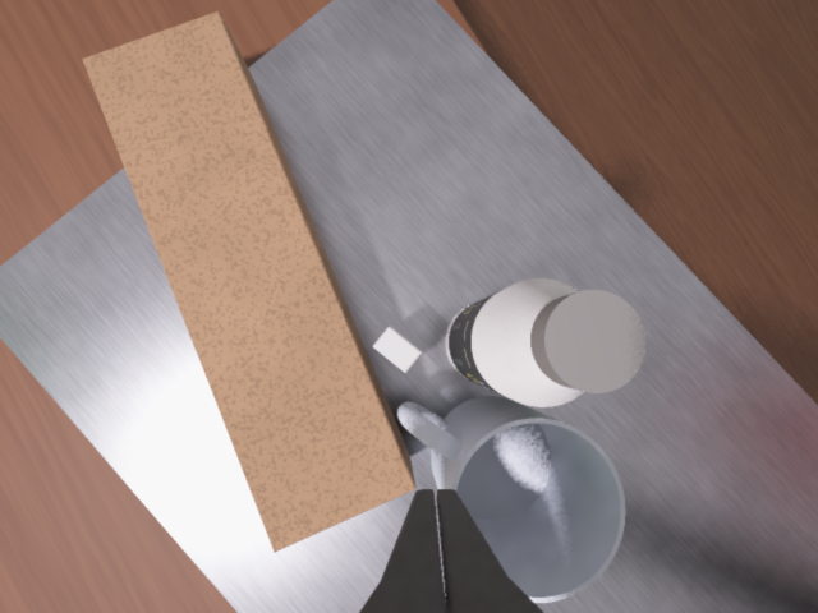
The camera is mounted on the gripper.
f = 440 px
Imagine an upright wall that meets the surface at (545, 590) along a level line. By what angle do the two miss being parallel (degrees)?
1
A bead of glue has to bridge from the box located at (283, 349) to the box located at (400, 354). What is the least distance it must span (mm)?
7
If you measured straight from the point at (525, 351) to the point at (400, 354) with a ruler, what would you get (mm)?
81
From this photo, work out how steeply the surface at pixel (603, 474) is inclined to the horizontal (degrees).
90
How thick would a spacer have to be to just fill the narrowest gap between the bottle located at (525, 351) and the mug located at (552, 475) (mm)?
7
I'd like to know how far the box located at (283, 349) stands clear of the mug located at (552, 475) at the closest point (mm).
5
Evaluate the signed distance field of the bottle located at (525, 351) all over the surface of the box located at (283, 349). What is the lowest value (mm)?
44
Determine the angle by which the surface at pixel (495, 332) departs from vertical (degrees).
23
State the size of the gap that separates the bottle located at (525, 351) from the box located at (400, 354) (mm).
19
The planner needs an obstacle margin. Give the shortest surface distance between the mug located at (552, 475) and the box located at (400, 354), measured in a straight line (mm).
16
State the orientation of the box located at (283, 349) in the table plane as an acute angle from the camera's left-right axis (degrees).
67
